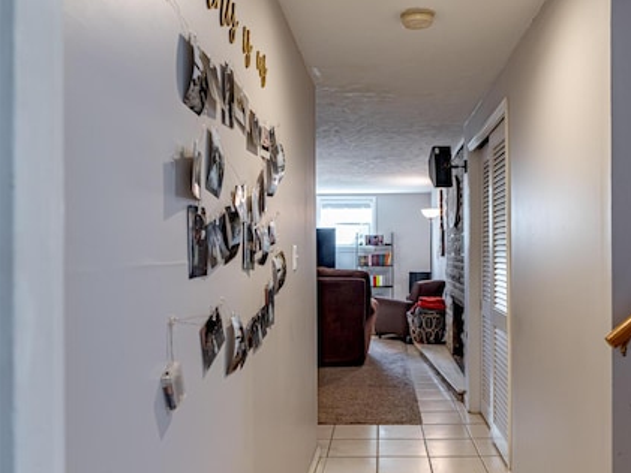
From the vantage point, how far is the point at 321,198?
9192 millimetres

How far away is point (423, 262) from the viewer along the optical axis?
355 inches

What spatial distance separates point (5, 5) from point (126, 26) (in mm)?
421

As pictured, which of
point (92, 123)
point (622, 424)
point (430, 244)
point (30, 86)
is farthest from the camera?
point (430, 244)

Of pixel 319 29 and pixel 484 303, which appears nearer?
pixel 319 29

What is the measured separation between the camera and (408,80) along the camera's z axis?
9.67ft

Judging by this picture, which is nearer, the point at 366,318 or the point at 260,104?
the point at 260,104

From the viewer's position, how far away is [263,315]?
161cm

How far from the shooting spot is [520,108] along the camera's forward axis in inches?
91.8

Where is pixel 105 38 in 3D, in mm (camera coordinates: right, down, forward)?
(-279, -268, 729)

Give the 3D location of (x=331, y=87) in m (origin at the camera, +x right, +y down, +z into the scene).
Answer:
(0.11, -0.91, 3.14)

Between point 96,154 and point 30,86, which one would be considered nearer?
point 30,86

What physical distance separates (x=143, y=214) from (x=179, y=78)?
0.97 ft

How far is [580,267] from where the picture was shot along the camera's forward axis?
1569 millimetres

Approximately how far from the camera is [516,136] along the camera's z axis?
95.2 inches

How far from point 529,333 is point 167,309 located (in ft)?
5.81

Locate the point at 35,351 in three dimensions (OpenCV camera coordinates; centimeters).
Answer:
(-21, 9, 41)

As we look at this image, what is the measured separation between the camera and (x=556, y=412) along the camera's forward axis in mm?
1795

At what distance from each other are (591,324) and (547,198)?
0.61m

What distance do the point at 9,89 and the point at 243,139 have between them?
3.37ft

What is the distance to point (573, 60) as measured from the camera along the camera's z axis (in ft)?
5.36

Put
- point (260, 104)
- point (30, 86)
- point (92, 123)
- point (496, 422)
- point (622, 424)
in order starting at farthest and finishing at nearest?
point (496, 422), point (260, 104), point (622, 424), point (92, 123), point (30, 86)

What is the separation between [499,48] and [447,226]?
11.0 feet
